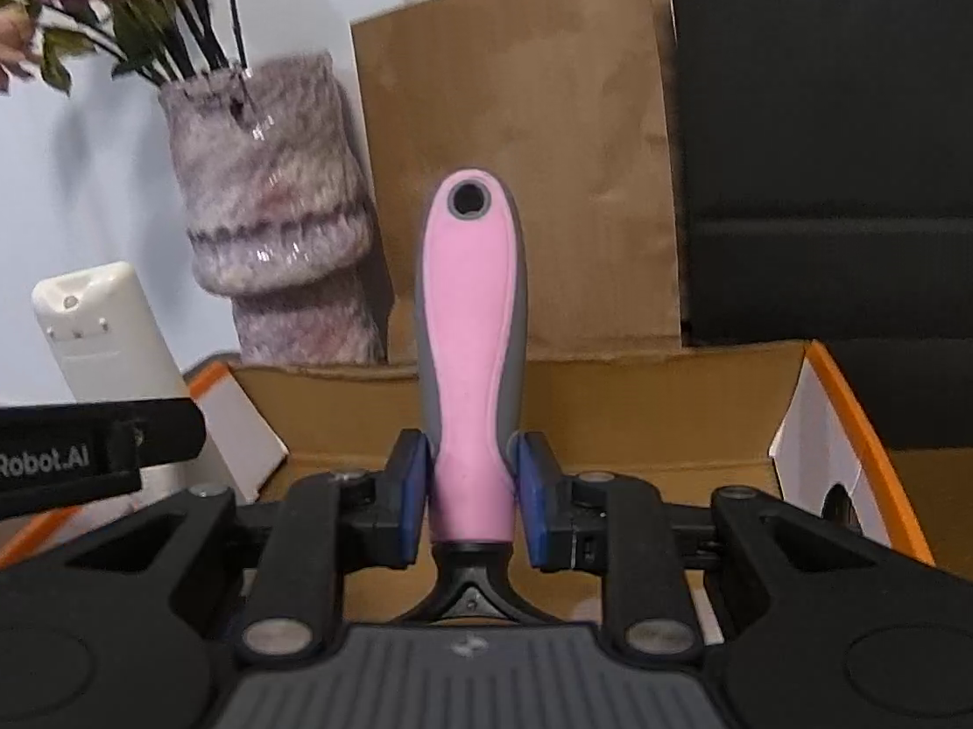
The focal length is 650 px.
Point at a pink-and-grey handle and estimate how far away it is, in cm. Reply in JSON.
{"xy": [472, 306], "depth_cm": 16.3}
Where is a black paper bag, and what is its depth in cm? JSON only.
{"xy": [900, 73], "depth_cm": 25.0}
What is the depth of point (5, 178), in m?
0.692
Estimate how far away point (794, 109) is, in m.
0.277
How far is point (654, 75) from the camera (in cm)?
34.5
